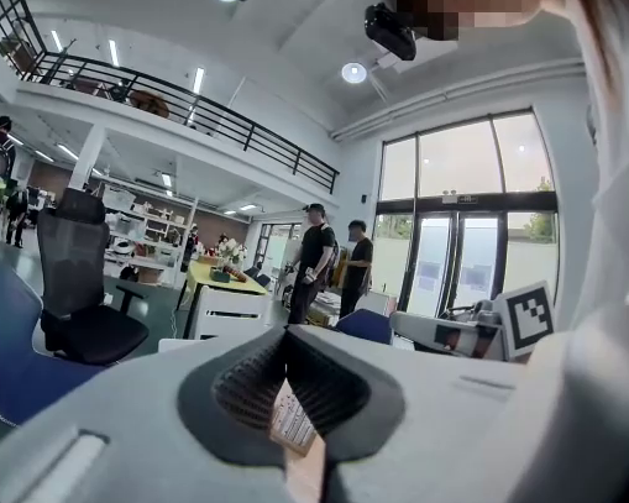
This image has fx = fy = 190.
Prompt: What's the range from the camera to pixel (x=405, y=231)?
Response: 369 centimetres

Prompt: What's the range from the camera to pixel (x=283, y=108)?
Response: 391 centimetres

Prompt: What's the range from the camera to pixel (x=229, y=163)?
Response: 293 centimetres

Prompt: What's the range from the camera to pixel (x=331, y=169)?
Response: 488 centimetres

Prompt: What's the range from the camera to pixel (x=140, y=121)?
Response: 175 centimetres

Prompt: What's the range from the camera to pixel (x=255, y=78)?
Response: 314 centimetres

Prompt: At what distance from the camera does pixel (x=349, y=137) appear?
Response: 472 centimetres

